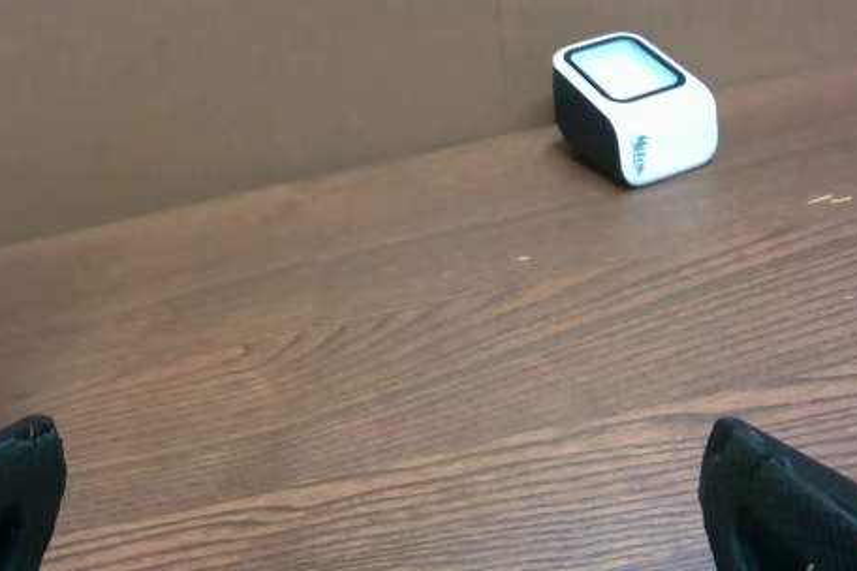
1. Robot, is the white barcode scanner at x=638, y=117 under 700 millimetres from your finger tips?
yes
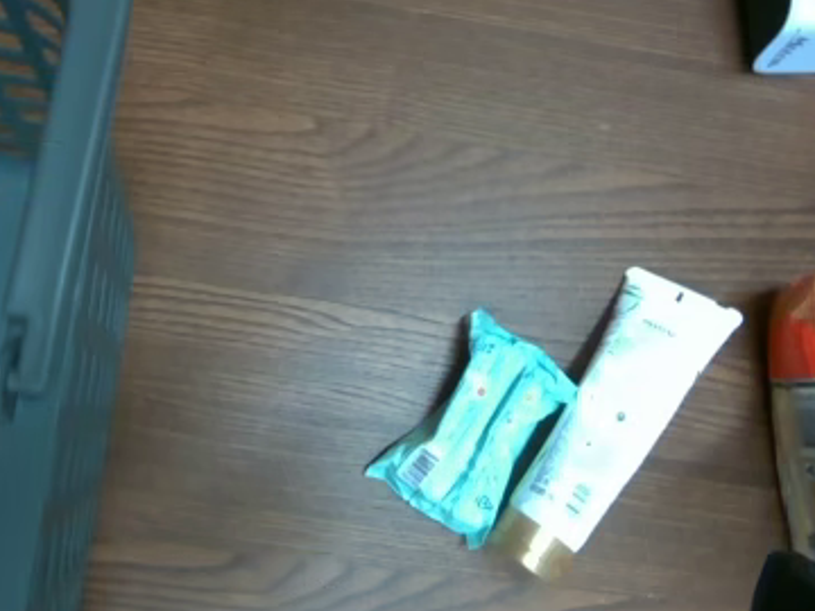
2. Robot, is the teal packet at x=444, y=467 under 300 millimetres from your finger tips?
no
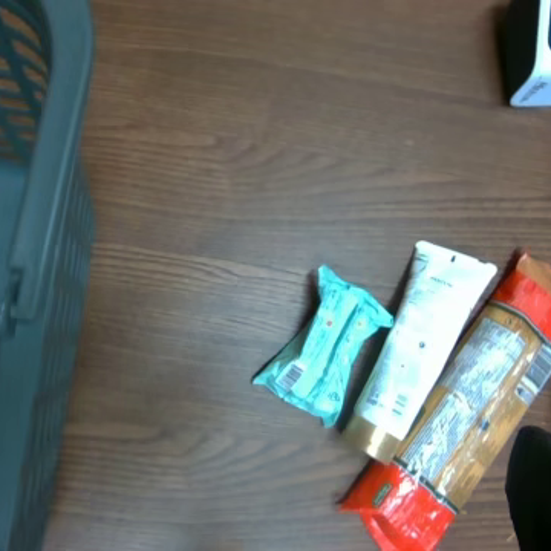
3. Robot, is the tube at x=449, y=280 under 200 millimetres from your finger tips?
no
